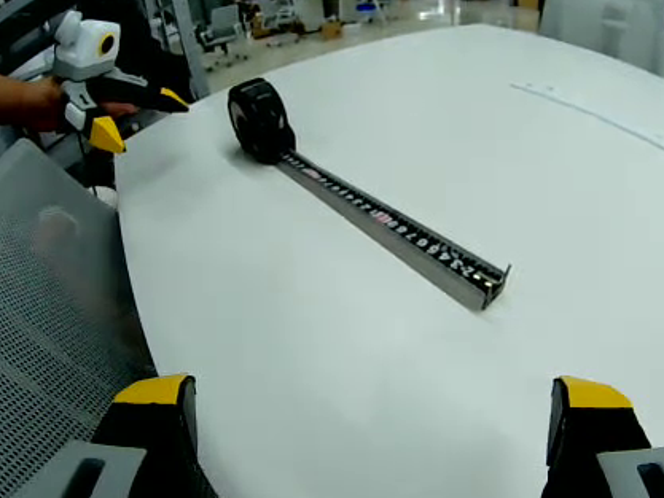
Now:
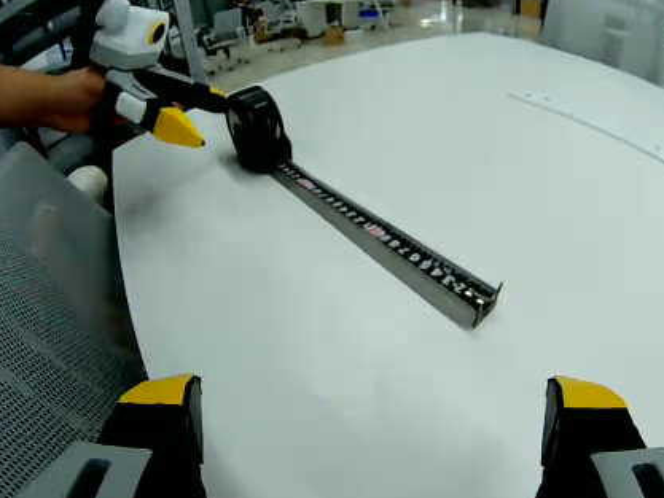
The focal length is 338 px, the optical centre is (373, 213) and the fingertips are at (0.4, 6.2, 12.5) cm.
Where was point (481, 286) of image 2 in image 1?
[489, 269]
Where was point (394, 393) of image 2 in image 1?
[397, 387]
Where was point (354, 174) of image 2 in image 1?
[359, 163]
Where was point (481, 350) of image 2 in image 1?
[489, 336]
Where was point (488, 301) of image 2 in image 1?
[496, 283]
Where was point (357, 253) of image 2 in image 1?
[365, 241]
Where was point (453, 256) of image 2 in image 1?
[460, 241]
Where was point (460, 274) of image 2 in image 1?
[469, 258]
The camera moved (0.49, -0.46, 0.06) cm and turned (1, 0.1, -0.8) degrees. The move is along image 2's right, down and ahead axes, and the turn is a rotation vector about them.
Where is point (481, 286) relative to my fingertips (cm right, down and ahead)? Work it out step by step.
Same point in image 1: (489, 269)
Lens distortion: small
Corrected for the turn = (489, 269) rotated by (-1, -0.1, 0.8) degrees = (488, 277)
Parallax in y = 277 - 286 = -9 px, too small to triangulate
Estimated depth ~ 19.5 cm
Right of the camera ~ 6.5 cm
Down from the camera ~ 4.4 cm
From the fingertips = (right, down, depth) - fingertips = (6.5, 4.4, 19.5) - (0.4, 6.2, 12.5) = (6.1, -1.8, 7.0) cm
Between the fingers? no
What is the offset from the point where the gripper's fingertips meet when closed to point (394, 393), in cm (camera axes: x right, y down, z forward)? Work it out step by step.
Same point in image 1: (397, 387)
Lens distortion: too large to triangulate
Estimated depth ~ 15.6 cm
Right of the camera ~ 1.0 cm
Down from the camera ~ 9.3 cm
From the fingertips = (right, down, depth) - fingertips = (1.0, 9.3, 15.6) - (0.4, 6.2, 12.5) = (0.6, 3.1, 3.1) cm
Between the fingers? no
